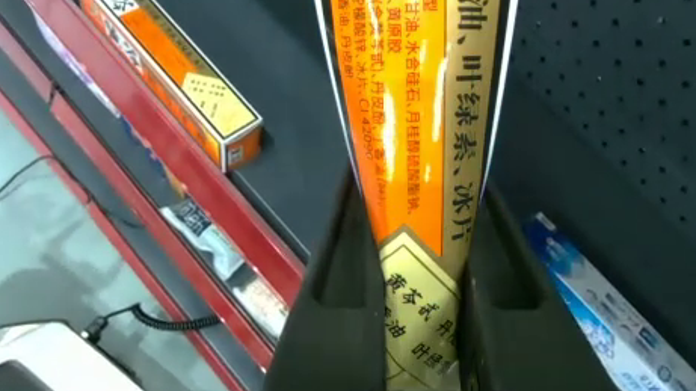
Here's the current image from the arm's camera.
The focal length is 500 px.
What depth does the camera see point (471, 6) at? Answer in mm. 66 mm
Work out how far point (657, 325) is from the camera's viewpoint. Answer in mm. 423 mm
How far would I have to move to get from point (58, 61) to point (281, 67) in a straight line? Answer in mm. 564 mm
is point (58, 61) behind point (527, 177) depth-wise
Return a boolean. true
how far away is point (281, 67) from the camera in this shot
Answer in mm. 436 mm
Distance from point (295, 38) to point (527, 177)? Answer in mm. 248 mm
